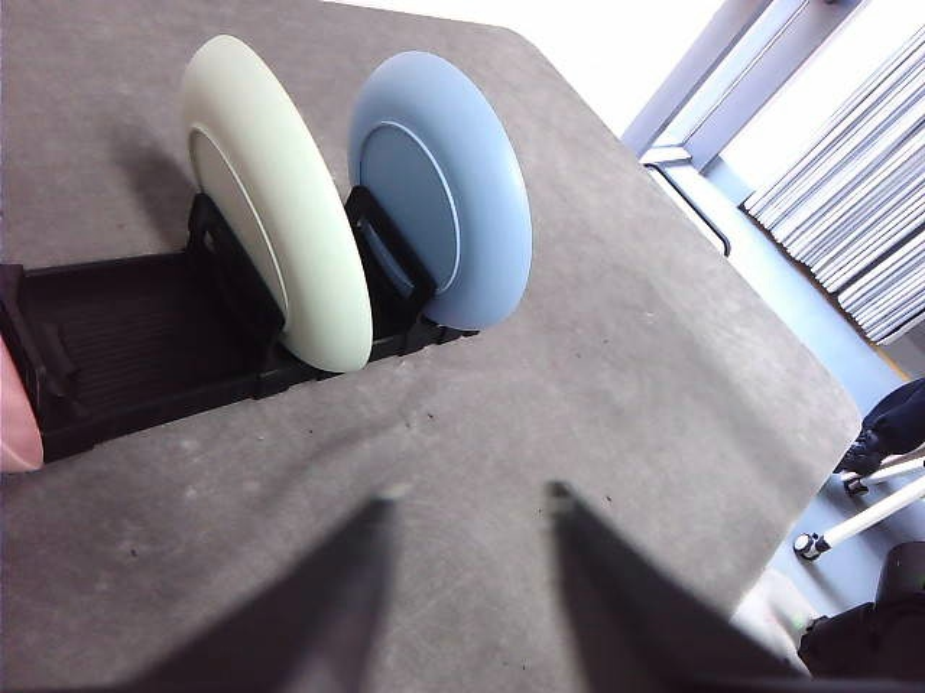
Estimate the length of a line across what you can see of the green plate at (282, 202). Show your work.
True size ≈ 17.9 cm
Edges: (196, 54), (365, 365)
Size in the image = √((365 − 196)² + (365 − 54)²) = 354 px
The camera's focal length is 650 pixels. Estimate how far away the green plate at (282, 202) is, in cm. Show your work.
Distance from the camera = focal length × true size / size in the image = 650 × 17.9 / 354 = 32.9 cm
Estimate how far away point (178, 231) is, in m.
0.48
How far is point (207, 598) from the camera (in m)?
0.34
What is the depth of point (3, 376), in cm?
28.4
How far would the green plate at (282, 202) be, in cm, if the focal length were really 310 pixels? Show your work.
Distance from the camera = focal length × true size / size in the image = 310 × 17.9 / 354 = 15.7 cm
